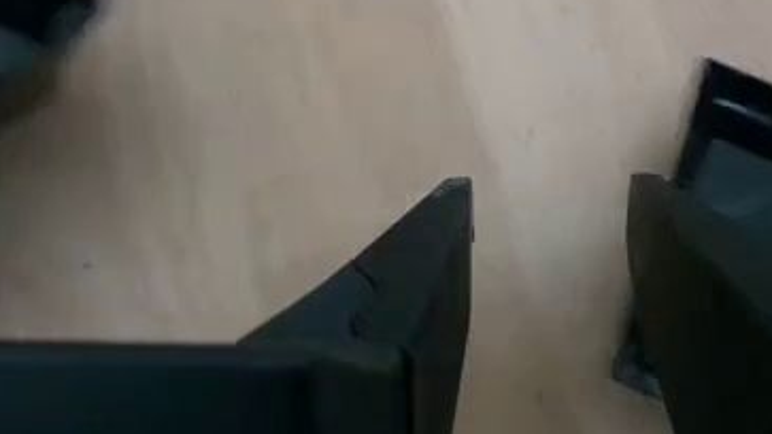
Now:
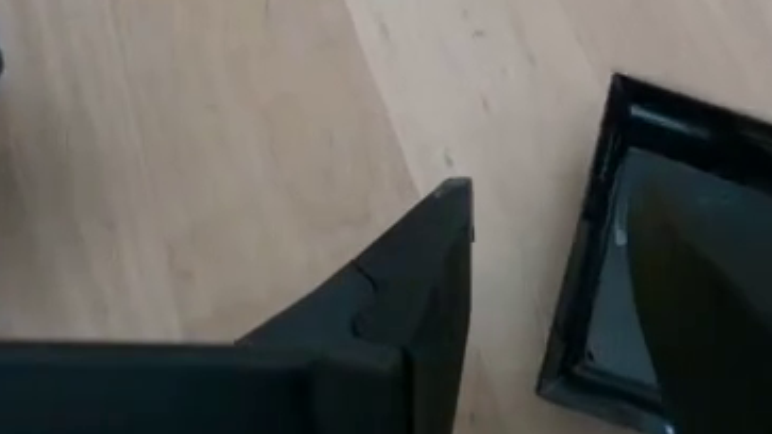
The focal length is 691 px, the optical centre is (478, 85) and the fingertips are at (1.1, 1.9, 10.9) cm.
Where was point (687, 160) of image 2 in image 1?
out of view
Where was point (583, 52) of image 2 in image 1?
[667, 36]
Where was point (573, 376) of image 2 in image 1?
[643, 360]
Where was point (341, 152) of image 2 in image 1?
[421, 119]
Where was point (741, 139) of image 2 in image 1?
out of view
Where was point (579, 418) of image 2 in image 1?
[649, 401]
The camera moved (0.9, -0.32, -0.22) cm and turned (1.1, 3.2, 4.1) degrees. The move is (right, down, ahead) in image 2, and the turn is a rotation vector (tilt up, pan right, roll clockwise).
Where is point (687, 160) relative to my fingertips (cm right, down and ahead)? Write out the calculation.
In image 1: out of view, so can't triangulate
Estimated depth ≈ 14.3 cm
Right of the camera = (x − centre x) × depth / focal length = (687 − 478) × 14.3 / 691 = 4.3 cm
Down from the camera = (y − centre y) × depth / focal length = (160 − 85) × 14.3 / 691 = 1.6 cm
Offset = (right, down, depth) − fingertips = (4.3, 1.6, 14.3) − (1.1, 1.9, 10.9) = (3.2, -0.3, 3.4) cm
Between the fingers? no
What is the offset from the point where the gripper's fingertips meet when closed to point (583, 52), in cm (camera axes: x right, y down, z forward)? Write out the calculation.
In image 1: (667, 36)
Lens distortion: small
With the camera's turn undone = (667, 36) rotated by (-1.1, -3.2, -4.1) degrees = (622, 38)
Shift in x = 622 − 583 = 39 px
Pixels from centre = 622 − 478 = 144 px
Depth = (focal length × move right − pixels from centre × move ahead) / shift = (691 × 0.9 − 144 × (-0.22)) / 39 = (621.9 − (-31.68)) / 39 = 653.58 / 39 = 16.8 cm
Right of the camera = (x − centre x) × depth / focal length = (583 − 478) × 16.8 / 691 = 2.6 cm
Down from the camera = (y − centre y) × depth / focal length = (52 − 85) × 16.8 / 691 = -0.8 cm
Offset = (right, down, depth) − fingertips = (2.6, -0.8, 16.8) − (1.1, 1.9, 10.9) = (1.5, -2.7, 5.9) cm
Between the fingers? no
